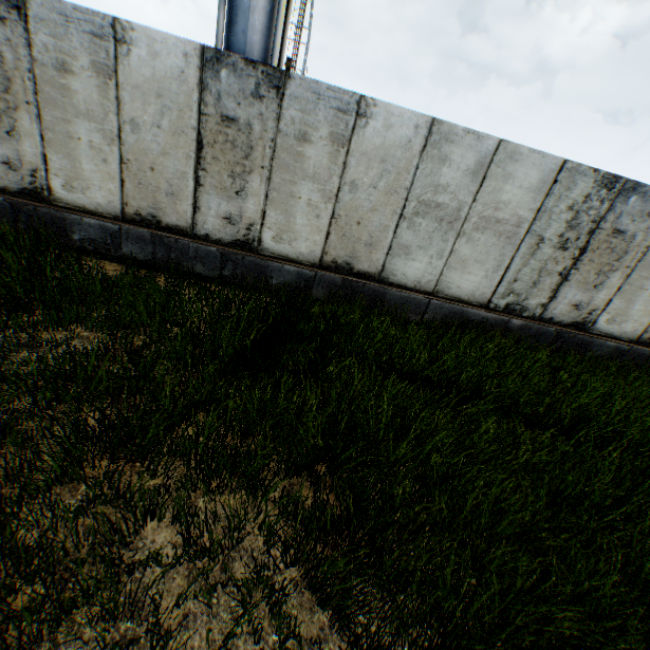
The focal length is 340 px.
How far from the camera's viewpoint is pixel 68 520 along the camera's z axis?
2663 millimetres

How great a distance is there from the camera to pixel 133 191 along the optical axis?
5.98 meters

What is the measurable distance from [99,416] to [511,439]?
4.60 meters

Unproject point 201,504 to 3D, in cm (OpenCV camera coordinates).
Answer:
(-113, 164, 311)

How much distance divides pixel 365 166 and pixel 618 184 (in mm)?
4528

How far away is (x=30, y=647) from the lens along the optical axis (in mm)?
2121

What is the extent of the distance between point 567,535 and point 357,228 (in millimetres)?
5189

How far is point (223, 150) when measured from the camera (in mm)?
5664

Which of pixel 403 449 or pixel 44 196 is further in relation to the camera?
pixel 44 196

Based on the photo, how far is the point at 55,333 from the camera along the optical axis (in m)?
4.35

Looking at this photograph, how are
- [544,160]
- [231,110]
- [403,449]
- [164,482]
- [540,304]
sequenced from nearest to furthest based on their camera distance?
[164,482] < [403,449] < [231,110] < [544,160] < [540,304]

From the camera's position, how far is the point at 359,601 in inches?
106

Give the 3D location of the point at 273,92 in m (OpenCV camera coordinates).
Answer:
(-0.80, -3.63, 5.27)

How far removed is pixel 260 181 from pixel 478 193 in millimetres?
3870

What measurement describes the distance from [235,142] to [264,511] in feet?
17.8

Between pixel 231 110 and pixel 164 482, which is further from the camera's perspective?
pixel 231 110

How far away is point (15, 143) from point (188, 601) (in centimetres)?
719

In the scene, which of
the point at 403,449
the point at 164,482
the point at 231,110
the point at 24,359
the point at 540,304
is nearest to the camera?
the point at 164,482

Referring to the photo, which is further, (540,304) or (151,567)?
(540,304)

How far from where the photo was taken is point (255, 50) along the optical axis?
19082 mm

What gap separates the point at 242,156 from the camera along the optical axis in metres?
5.71

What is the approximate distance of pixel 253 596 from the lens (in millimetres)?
2613

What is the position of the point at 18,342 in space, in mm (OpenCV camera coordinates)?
(-3693, 215, 4111)
